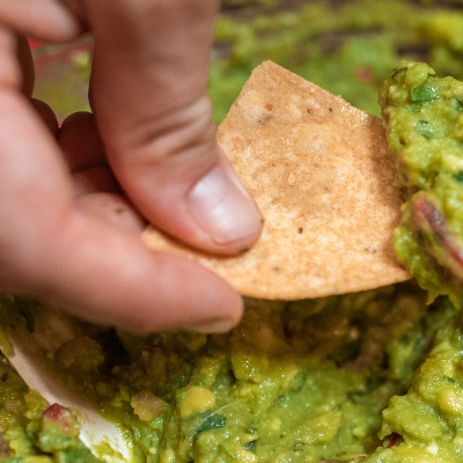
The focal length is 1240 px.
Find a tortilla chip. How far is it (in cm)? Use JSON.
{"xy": [307, 191], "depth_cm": 24.6}
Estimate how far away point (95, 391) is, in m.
0.26
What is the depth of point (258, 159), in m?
0.25
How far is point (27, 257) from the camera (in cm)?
17.8
